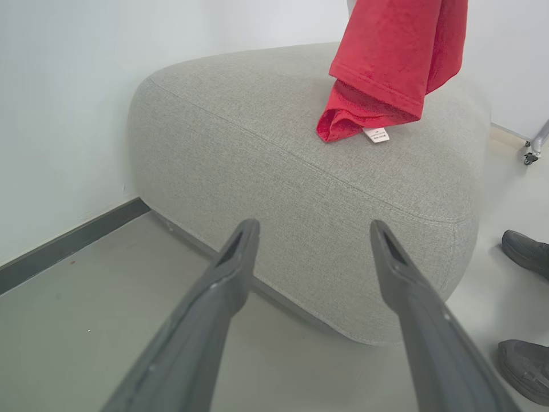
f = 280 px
As for the surface at (152, 199) and the grey seat at (310, 171), the farther away is the surface at (152, 199).
As for the surface at (104, 22) and the surface at (122, 248), the farther away is the surface at (122, 248).
As for the surface at (121, 189) and the surface at (32, 128), the farther away is the surface at (121, 189).
As for the surface at (99, 148) and the surface at (470, 221), the farther away is the surface at (99, 148).
From the grey seat at (310, 171) to the surface at (122, 248) it is 45 cm.
